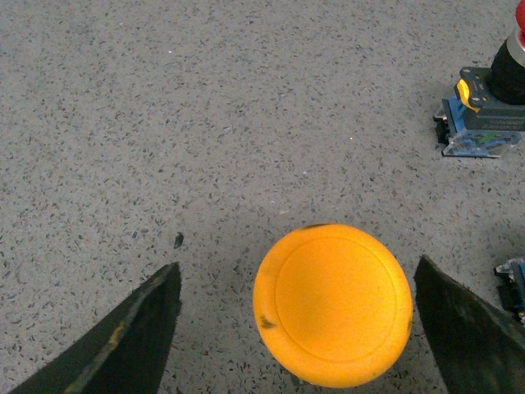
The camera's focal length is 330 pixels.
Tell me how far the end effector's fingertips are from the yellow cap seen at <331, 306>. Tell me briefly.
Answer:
The distance separating the yellow cap seen at <331, 306> from the fingertips is 1.0 inches.
